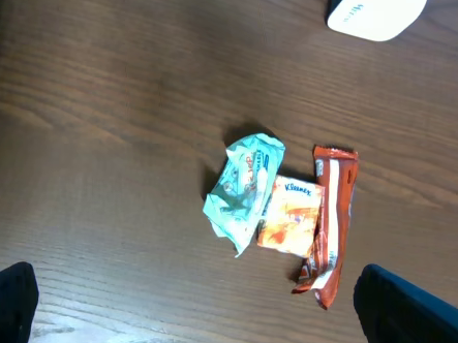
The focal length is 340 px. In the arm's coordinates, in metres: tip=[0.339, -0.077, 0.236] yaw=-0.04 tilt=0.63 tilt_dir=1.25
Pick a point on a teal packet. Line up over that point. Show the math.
Teal packet: pixel (236, 200)
Going straight down, the gripper lands at: (143, 234)
Error right in the picture ≈ 0.083 m
Error up in the picture ≈ 0.033 m
Picture right, in the arm's axes = (cos(yaw), sin(yaw)) = (cos(-0.04), sin(-0.04)) = (0.999, -0.040)
Picture up, in the arm's axes = (-sin(yaw), cos(yaw)) = (0.040, 0.999)
Move = error right × picture right + error up × picture up = 0.083 × (0.999, -0.040) + 0.033 × (0.040, 0.999) = (0.084, 0.030) m
New position = tip + move = (0.339, -0.077) + (0.084, 0.030) = (0.423, -0.047) m
Length of the move = √(0.084² + 0.030²) = 0.089 m
Lined up already (within 0.02 m)? 0.089 ≥ 0.02, so no
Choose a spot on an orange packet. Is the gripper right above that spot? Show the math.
Orange packet: pixel (337, 162)
Going straight down, the gripper lands at: (143, 234)
Error right in the picture ≈ 0.201 m
Error up in the picture ≈ 0.077 m
Picture right, in the arm's axes = (cos(yaw), sin(yaw)) = (cos(-0.04), sin(-0.04)) = (0.999, -0.040)
Picture up, in the arm's axes = (-sin(yaw), cos(yaw)) = (0.040, 0.999)
Move = error right × picture right + error up × picture up = 0.201 × (0.999, -0.040) + 0.077 × (0.040, 0.999) = (0.204, 0.069) m
New position = tip + move = (0.339, -0.077) + (0.204, 0.069) = (0.543, -0.008) m
Length of the move = √(0.204² + 0.069²) = 0.215 m
Lined up (within 0.02 m)? 0.215 ≥ 0.02, so no
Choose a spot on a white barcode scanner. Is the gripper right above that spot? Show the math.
White barcode scanner: pixel (375, 4)
Going straight down, the gripper lands at: (143, 234)
Error right in the picture ≈ 0.226 m
Error up in the picture ≈ 0.237 m
Picture right, in the arm's axes = (cos(yaw), sin(yaw)) = (cos(-0.04), sin(-0.04)) = (0.999, -0.040)
Picture up, in the arm's axes = (-sin(yaw), cos(yaw)) = (0.040, 0.999)
Move = error right × picture right + error up × picture up = 0.226 × (0.999, -0.040) + 0.237 × (0.040, 0.999) = (0.235, 0.228) m
New position = tip + move = (0.339, -0.077) + (0.235, 0.228) = (0.574, 0.151) m
Length of the move = √(0.235² + 0.228²) = 0.327 m
Lined up (within 0.02 m)? 0.327 ≥ 0.02, so no
